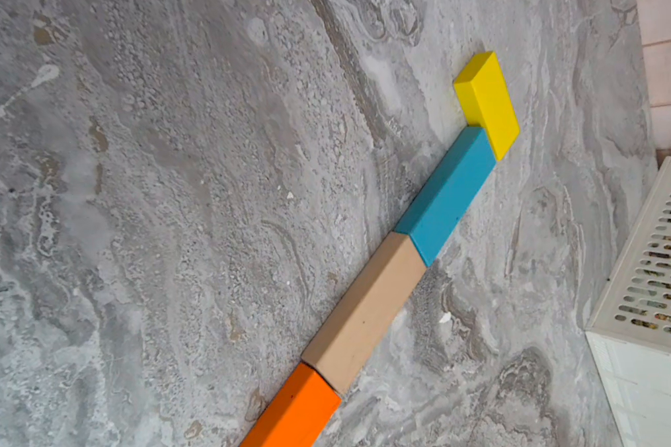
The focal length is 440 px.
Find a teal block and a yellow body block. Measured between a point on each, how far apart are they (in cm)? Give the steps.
Teal block: pixel (432, 217), depth ≈ 27.0 cm
Yellow body block: pixel (480, 82), depth ≈ 28.0 cm
Difference across the image ≈ 8.7 cm
Depth difference = 28.0 - 27.0 = 1.0 cm
Distance = √(difference across the image² + depth difference²) = √(8.7² + 1.0²) = 8.8 cm
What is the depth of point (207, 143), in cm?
19.1
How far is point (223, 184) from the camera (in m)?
0.199
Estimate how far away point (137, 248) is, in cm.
18.0
